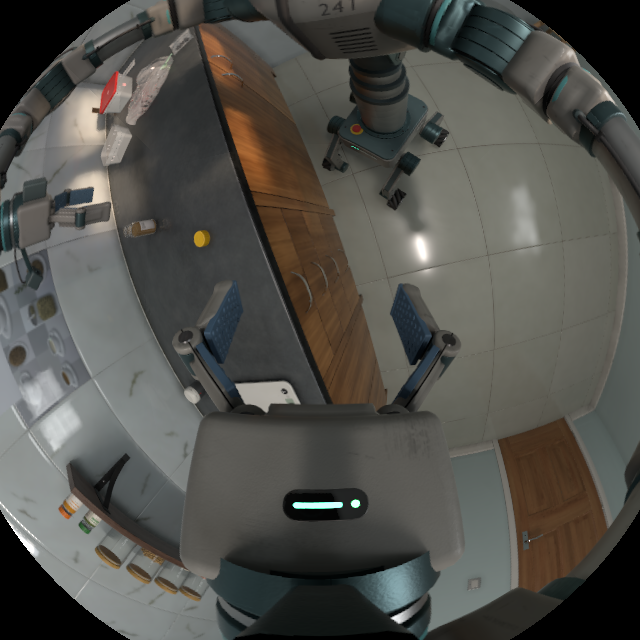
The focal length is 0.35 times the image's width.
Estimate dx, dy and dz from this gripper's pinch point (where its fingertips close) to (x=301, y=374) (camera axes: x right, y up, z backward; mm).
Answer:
(-42, -144, -384)

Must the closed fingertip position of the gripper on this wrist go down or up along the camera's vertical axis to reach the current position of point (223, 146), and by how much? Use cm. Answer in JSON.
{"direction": "up", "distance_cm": 35.7}

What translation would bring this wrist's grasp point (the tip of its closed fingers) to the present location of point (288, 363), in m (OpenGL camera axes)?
(-0.073, -0.117, -0.382)

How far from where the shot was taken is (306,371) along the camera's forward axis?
0.511 metres

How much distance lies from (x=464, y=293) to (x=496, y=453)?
57.05 inches

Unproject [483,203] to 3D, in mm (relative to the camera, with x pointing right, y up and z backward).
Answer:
(859, 612, -846)

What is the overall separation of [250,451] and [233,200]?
1.560 feet

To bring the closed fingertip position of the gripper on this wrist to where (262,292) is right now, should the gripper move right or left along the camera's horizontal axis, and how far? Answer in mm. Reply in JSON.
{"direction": "left", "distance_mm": 120}

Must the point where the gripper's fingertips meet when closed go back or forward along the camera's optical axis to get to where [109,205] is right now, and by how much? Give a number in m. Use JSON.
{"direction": "forward", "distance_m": 0.032}

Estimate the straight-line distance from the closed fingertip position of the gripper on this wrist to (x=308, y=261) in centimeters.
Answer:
54.0

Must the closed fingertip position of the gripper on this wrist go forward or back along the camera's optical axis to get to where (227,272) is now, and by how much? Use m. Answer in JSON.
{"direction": "forward", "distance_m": 0.333}

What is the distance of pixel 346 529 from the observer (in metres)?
0.033

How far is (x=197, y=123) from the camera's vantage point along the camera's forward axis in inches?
13.09

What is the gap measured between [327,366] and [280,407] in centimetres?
57.1

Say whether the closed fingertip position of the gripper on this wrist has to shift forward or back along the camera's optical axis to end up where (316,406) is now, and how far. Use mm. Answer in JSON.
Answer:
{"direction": "back", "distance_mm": 73}

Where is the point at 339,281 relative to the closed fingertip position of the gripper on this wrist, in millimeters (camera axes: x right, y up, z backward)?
(81, 142, -766)

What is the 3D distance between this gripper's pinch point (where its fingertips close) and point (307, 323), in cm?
43.0

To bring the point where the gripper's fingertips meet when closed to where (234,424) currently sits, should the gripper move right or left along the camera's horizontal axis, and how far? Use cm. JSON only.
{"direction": "left", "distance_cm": 2.1}

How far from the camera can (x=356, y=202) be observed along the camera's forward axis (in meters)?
1.066

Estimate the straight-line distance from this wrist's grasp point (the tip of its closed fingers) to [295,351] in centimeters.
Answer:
37.5
